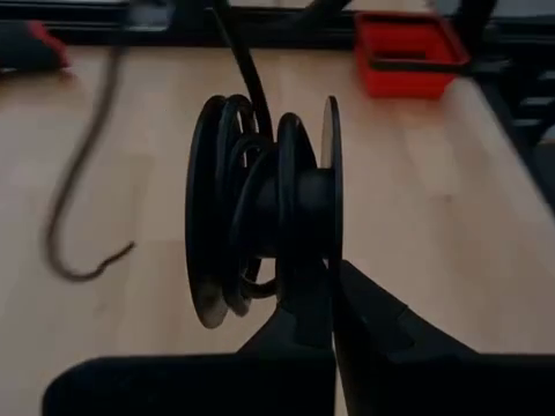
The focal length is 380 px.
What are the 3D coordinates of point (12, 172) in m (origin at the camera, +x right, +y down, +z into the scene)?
(-0.243, -0.032, 0.355)

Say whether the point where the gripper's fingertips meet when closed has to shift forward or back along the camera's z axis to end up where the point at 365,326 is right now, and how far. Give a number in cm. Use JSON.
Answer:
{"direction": "back", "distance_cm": 4.2}

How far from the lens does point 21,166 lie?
36.0 centimetres

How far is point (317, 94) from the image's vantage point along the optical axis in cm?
44.2

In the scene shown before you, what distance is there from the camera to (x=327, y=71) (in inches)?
18.56

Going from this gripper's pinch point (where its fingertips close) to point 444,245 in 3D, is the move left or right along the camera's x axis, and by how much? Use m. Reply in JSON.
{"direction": "right", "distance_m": 0.128}

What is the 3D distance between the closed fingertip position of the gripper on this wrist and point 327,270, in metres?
0.016

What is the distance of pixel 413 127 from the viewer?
0.409 m

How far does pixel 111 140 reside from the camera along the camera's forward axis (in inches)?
15.15

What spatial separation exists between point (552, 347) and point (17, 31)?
588 mm

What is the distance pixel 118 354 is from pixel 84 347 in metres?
0.024

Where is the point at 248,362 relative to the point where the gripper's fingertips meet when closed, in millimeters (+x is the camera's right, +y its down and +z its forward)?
(-19, -5, -73)

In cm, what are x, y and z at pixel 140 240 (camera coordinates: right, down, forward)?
(-11.2, 2.7, 31.3)

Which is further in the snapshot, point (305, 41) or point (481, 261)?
point (305, 41)

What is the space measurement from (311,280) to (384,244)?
24.3 cm

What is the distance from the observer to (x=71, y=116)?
40.5 centimetres

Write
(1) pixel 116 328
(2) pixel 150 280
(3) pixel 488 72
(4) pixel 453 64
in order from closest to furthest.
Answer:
(1) pixel 116 328 < (2) pixel 150 280 < (4) pixel 453 64 < (3) pixel 488 72

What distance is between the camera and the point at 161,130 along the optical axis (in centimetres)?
39.6

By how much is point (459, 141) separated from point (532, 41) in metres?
0.241

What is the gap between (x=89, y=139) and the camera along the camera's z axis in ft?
1.263

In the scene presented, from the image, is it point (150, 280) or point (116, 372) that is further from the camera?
point (150, 280)

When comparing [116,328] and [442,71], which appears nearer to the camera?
[116,328]

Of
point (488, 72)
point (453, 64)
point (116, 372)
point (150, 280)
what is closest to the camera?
point (116, 372)

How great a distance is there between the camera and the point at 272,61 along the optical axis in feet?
1.576

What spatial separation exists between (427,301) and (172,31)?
434 mm

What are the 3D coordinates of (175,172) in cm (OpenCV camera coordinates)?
(-9.6, -3.3, 36.0)

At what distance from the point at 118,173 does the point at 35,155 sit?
3.42 inches
